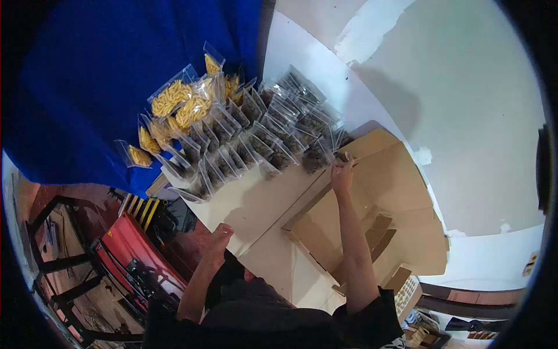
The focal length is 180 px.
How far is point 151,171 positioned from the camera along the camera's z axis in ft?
2.27

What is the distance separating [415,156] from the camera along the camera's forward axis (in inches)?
18.02

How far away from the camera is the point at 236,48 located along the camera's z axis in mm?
562

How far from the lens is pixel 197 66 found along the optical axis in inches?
21.81

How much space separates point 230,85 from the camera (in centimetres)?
69.7

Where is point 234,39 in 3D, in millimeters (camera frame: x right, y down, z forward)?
(-158, -478, 519)

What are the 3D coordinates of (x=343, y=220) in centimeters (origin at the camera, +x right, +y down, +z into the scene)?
(16.9, 13.0, 42.7)

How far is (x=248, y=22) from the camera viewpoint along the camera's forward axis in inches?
17.87

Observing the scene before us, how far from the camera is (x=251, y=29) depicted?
0.48 meters

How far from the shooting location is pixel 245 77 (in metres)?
0.69

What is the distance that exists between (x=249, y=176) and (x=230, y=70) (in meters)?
0.46

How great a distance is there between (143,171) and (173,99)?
1.293 feet

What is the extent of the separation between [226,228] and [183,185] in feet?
0.68

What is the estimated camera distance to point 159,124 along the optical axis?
57.3 cm

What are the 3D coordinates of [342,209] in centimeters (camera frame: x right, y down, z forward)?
(17.1, 10.5, 44.8)
